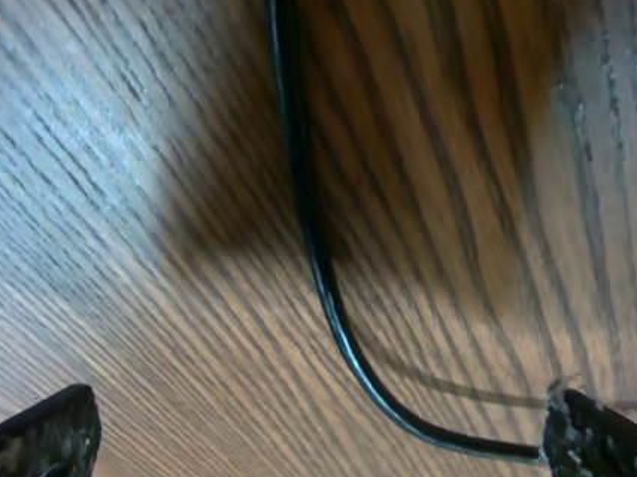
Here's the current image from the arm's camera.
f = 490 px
Question: What distance separates the point at <469, 114> from the camera?
Answer: Seen from the camera, the point at <469, 114> lies at a depth of 3.1 in.

Question: Estimate the camera's range to the point at <193, 154>.
Answer: The scene depth at the point at <193, 154> is 3.4 in.

Question: Can you tell how far the point at <36, 26> is from the camera?
Answer: From the viewpoint of this photo, the point at <36, 26> is 3.0 in away.

